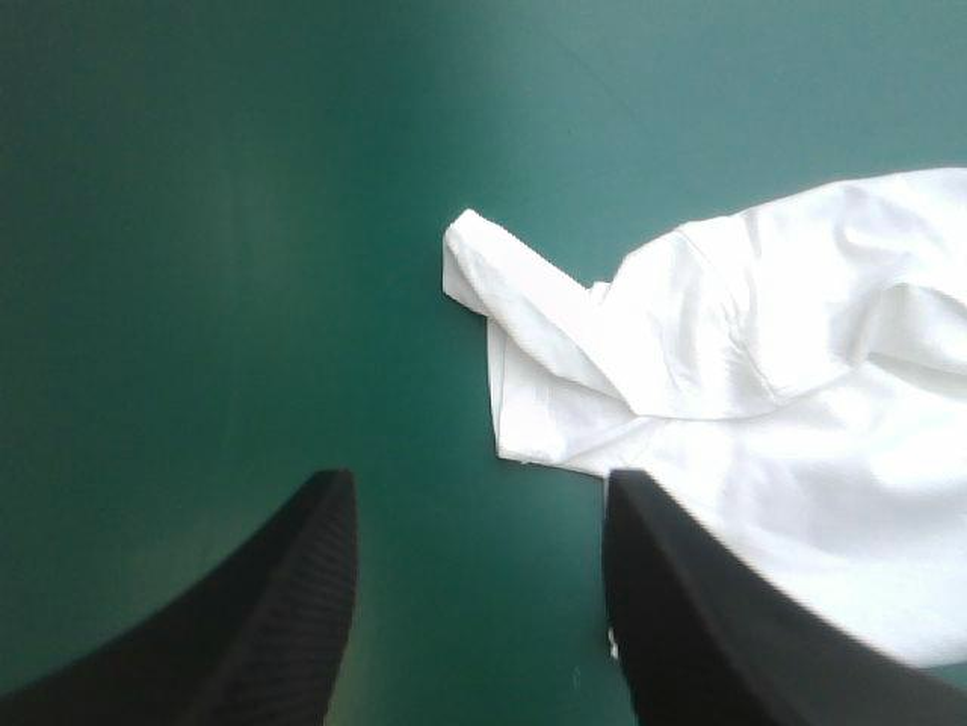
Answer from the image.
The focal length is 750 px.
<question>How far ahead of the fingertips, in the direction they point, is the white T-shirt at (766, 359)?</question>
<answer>That'd be 22.5 cm.</answer>
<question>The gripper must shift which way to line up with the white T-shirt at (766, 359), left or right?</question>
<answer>Right for the white T-shirt at (766, 359).</answer>
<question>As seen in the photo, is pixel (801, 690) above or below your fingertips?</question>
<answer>Pixel (801, 690) appears below the fingertips in the photo.</answer>
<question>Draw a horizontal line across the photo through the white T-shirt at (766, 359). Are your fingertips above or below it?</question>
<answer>In the photo, the fingertips are below the white T-shirt at (766, 359).</answer>
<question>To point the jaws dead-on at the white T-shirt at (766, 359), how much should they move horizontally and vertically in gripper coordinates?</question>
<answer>Move the gripper 13.7 cm right and 6.9 cm down.</answer>
